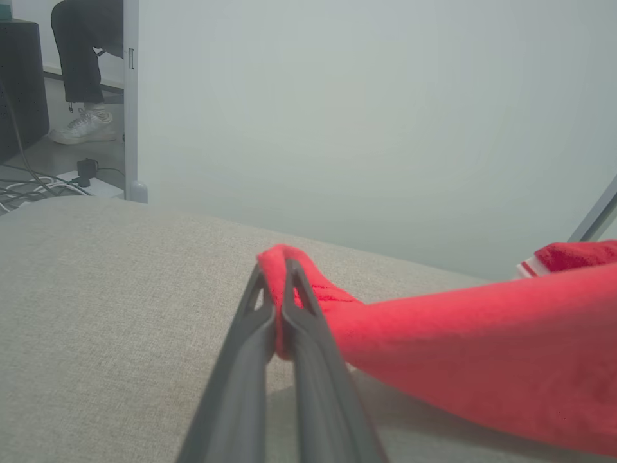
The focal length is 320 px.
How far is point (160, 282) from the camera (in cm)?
27.6
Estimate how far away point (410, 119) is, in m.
0.589
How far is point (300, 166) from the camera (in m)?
0.652
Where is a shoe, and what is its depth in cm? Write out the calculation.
Pixel: (90, 127)
Endpoints: (79, 108), (83, 142)
Size in the image = sqrt((83 - 79)^2 + (142 - 108)^2) = 34 px
Actual size: about 15.0 cm
Distance = focal length * actual size / size in the image = 320 * 15.0 / 34 = 141.2 cm
